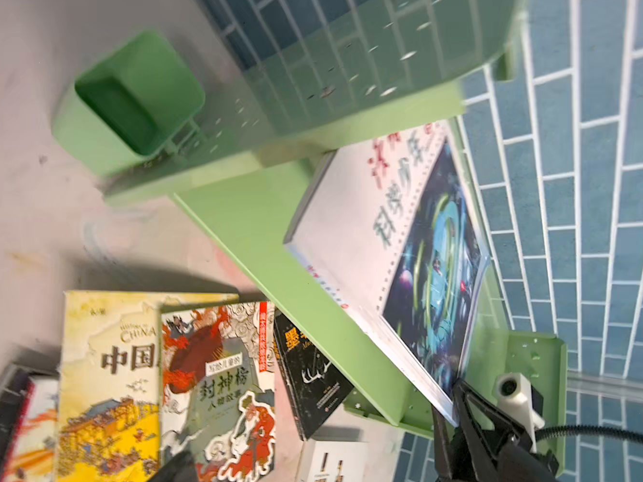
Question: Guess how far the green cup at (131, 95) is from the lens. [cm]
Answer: Approximately 35.4 centimeters

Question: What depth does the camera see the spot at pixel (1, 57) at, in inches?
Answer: Approximately 12.0 inches

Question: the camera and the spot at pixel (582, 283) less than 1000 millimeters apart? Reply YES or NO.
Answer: YES

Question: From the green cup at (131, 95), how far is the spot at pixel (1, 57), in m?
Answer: Approximately 0.088 meters

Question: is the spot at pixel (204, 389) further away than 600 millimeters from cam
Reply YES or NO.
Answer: NO

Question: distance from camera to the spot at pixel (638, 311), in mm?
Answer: Approximately 509 millimeters

